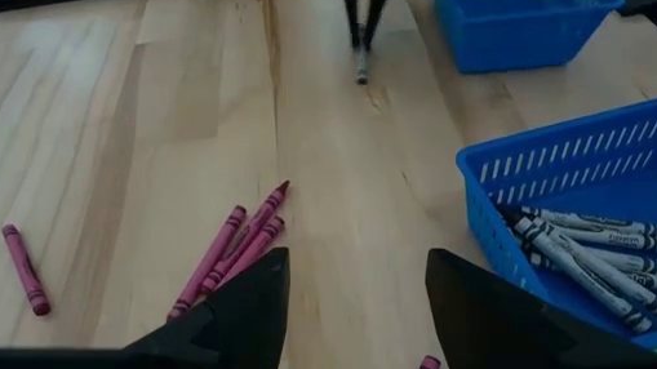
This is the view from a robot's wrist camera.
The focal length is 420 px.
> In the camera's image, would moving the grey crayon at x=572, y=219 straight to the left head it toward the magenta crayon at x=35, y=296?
yes
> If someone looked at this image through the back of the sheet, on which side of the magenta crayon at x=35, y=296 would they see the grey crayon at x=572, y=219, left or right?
left
